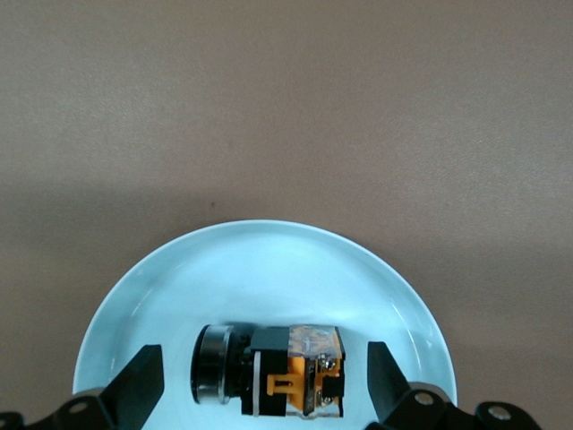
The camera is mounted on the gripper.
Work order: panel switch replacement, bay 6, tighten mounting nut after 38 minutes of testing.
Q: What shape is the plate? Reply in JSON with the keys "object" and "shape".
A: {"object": "plate", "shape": "round"}
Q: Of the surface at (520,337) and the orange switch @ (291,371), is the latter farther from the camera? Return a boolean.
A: False
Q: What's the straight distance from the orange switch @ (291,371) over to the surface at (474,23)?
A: roughly 18.6 cm
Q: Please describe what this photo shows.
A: A pale blue plate sits on a plain brownish surface, with a black and orange electrical part lying on it. Two black gripper fingers reach in from the bottom corners, one on each side of the part.
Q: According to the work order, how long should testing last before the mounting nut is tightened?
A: Testing should last 38 minutes.
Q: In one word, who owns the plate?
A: Unknown
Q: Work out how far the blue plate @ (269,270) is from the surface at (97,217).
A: Around 9.5 cm, point to point.
